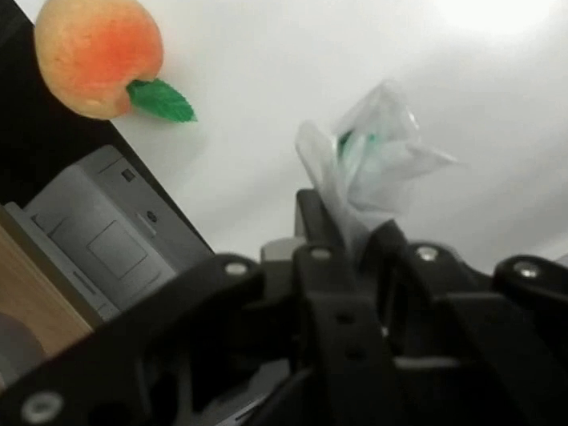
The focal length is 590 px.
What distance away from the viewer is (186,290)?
111mm

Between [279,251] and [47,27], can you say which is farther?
[47,27]

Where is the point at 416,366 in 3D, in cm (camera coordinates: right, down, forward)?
(2.1, 2.5, 9.8)

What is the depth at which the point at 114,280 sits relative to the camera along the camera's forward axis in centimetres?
105.3

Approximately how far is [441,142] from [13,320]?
415 millimetres

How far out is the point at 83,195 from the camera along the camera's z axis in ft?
3.348

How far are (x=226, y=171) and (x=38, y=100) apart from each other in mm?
877

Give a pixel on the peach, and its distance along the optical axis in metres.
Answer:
[91,45], 0.348 metres

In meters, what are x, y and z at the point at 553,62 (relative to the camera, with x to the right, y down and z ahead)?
(0.158, -0.089, 0.362)

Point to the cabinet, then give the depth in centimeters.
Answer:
(277, 8), 37.4 centimeters

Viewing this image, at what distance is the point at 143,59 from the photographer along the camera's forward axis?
0.364 m

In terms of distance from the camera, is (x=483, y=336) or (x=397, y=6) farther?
(x=397, y=6)

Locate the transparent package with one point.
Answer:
(380,161)

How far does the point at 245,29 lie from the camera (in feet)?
1.251

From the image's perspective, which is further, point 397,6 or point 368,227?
point 397,6

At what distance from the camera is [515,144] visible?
380 mm

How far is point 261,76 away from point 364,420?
0.336m

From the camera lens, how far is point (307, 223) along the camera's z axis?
0.486 ft

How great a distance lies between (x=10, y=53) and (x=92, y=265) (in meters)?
0.457

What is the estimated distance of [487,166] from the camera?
0.386 m
